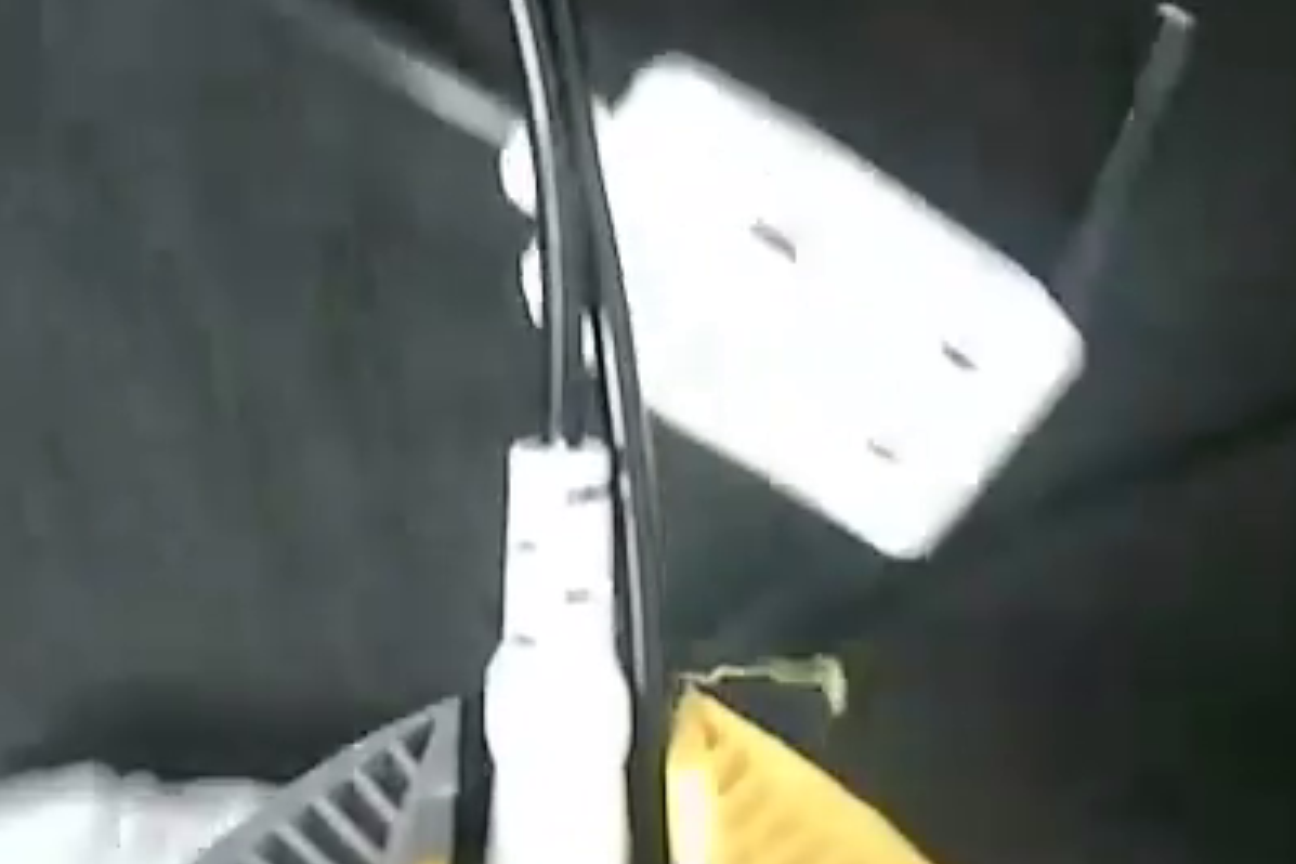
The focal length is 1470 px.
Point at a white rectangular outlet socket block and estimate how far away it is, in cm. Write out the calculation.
Location: (826, 352)
Edge pixels: (704, 444), (884, 174)
Size in the image = √((884 - 704)² + (444 - 174)²) = 324 px
True size ≈ 3.3 cm
Depth = focal length × true size / size in the image = 1470 × 3.3 / 324 = 15.0 cm
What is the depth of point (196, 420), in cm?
17.3
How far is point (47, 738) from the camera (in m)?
0.20
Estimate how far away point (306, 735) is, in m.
0.19
